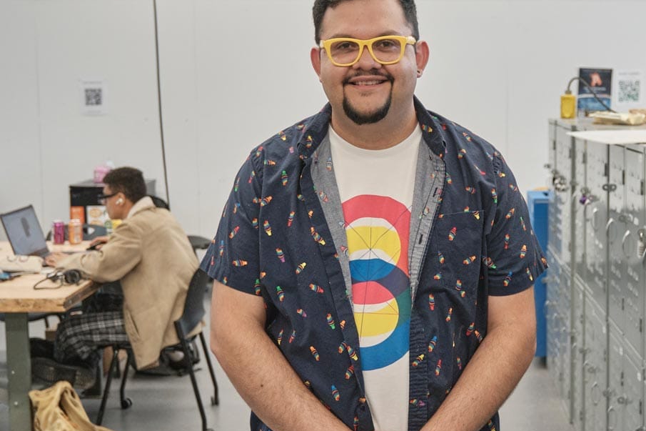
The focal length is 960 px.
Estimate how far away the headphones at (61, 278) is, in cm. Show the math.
Edges: (33, 286), (83, 279)
Real size ≈ 22.8 cm
Apparent size = √((83 - 33)² + (286 - 279)²) = 50 px
Distance from the camera = focal length × real size / apparent size = 960 × 22.8 / 50 = 437.8 cm
